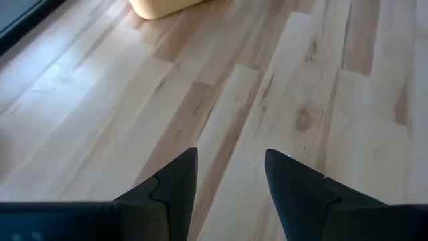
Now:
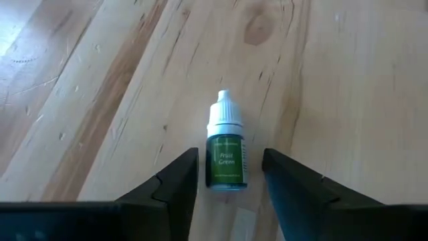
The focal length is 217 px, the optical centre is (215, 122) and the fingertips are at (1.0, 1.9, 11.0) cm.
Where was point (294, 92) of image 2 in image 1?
[321, 159]
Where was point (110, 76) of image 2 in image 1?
[225, 139]
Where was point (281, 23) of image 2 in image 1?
[316, 121]
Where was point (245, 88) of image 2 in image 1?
[296, 155]
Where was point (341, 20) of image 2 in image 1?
[348, 122]
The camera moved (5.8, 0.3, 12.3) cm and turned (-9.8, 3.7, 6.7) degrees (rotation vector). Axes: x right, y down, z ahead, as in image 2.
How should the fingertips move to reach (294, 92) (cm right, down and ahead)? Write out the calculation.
Match in image 1: (321, 159)
Lens distortion: small
With the camera's turn undone = (321, 159) rotated by (9.8, -3.7, -6.7) degrees = (305, 110)
Parallax in y = 110 − 92 = 18 px
Pixels from centre = 110 − 122 = -12 px
Depth = (focal length × move down − pixels from centre × move ahead) ÷ parallax = (217 × 0.3 − (-12) × 12.3) ÷ 18 = (65.1 − (-147.6)) ÷ 18 = 212.7 ÷ 18 = 11.8 cm
Right of the camera = (x − centre x) × depth ÷ focal length = (294 − 215) × 11.8 ÷ 217 = 4.3 cm
Down from the camera = (y − centre y) × depth ÷ focal length = (92 − 122) × 11.8 ÷ 217 = -1.6 cm
From the fingertips = (right, down, depth) − fingertips = (4.3, -1.6, 11.8) − (1.0, 1.9, 11.0) = (3.3, -3.5, 0.8) cm
If I closed now, would that point be between the fingertips? no
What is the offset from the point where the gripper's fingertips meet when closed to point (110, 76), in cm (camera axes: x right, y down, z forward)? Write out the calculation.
Match in image 1: (225, 139)
Lens distortion: small
With the camera's turn undone = (225, 139) rotated by (9.8, -3.7, -6.7) degrees = (211, 101)
Parallax in x = 211 − 110 = 101 px
Pixels from centre = 211 − 215 = -4 px
Depth = (focal length × move right − pixels from centre × move ahead) ÷ parallax = (217 × 5.8 − (-4) × 12.3) ÷ 101 = (1258.6 − (-49.2)) ÷ 101 = 1307.8 ÷ 101 = 12.9 cm
Right of the camera = (x − centre x) × depth ÷ focal length = (110 − 215) × 12.9 ÷ 217 = -6.2 cm
Down from the camera = (y − centre y) × depth ÷ focal length = (76 − 122) × 12.9 ÷ 217 = -2.7 cm
From the fingertips = (right, down, depth) − fingertips = (-6.2, -2.7, 12.9) − (1.0, 1.9, 11.0) = (-7.2, -4.6, 1.9) cm
If I closed now, would that point be between the fingertips? no
